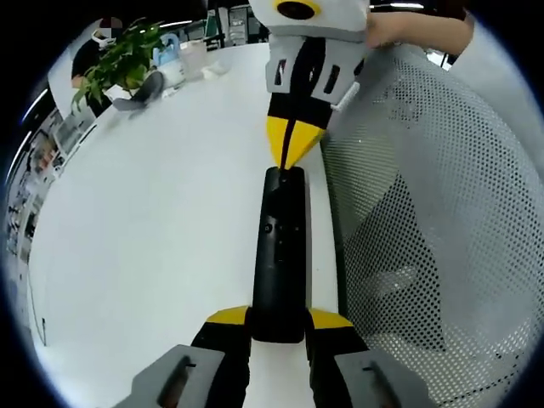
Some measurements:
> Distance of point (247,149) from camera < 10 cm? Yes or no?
no
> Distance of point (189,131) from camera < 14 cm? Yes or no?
no
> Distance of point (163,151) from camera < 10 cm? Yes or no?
no
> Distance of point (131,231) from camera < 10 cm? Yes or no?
no
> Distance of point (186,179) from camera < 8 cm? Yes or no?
no
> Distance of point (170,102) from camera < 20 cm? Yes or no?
no
